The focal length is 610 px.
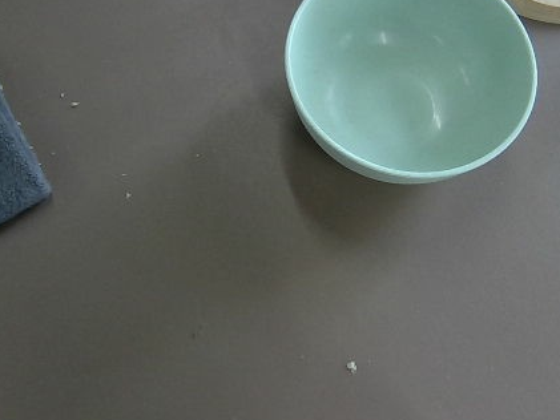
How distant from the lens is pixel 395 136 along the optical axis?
36.3 cm

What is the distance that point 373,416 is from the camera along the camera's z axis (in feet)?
1.067

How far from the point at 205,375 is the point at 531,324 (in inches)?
7.07

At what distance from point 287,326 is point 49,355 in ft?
0.415

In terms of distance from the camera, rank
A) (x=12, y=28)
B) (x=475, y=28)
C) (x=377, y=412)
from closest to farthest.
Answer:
(x=377, y=412), (x=475, y=28), (x=12, y=28)

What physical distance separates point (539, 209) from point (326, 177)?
0.126 meters

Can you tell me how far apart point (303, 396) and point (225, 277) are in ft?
0.248

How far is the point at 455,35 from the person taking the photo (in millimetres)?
357

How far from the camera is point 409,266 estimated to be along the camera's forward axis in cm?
34.9

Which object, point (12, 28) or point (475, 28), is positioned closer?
point (475, 28)

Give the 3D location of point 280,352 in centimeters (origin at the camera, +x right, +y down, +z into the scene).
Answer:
(0.0, 7.6, 33.2)

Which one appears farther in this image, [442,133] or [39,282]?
[442,133]

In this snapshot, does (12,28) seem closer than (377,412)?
No

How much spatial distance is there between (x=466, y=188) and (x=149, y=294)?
0.193 meters

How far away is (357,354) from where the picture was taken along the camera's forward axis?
0.334m

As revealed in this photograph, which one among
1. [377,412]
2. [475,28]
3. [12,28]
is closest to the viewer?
[377,412]

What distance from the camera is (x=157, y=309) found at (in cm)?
33.6

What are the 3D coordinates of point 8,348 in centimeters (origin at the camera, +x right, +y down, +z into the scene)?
(-14.3, 7.3, 32.6)

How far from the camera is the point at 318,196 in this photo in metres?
0.359

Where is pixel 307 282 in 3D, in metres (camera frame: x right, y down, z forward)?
(0.015, 0.040, 0.344)

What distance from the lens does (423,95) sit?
369mm

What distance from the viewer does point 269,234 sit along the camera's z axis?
13.81 inches

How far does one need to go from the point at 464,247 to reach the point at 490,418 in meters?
0.091
